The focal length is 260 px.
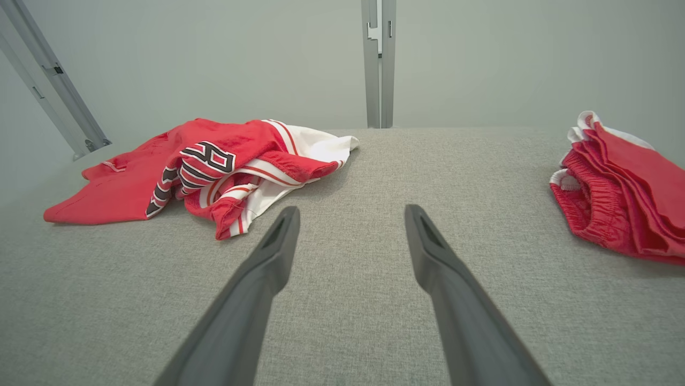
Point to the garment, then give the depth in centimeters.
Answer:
[203, 165], 27.2 centimeters

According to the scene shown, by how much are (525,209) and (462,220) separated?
6.9 cm

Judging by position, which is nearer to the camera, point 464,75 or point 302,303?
point 302,303

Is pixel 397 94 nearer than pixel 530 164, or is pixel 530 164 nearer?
pixel 530 164

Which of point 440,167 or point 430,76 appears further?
point 430,76

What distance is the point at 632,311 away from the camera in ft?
0.59

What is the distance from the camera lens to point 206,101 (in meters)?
0.80

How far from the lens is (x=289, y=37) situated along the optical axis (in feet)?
2.18

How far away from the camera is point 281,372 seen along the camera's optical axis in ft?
0.59

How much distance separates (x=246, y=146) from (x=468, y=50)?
599mm

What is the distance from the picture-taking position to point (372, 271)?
0.745ft

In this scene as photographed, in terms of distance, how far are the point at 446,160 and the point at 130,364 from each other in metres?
0.38

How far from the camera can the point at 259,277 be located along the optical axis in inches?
2.92

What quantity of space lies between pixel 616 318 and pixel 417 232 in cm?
21.0

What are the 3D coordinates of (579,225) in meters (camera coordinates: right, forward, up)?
(0.219, 0.236, -0.031)

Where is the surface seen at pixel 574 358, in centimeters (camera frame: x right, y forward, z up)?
(15.3, 16.5, -10.9)

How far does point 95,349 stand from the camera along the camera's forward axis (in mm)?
204

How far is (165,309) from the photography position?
22.1 cm
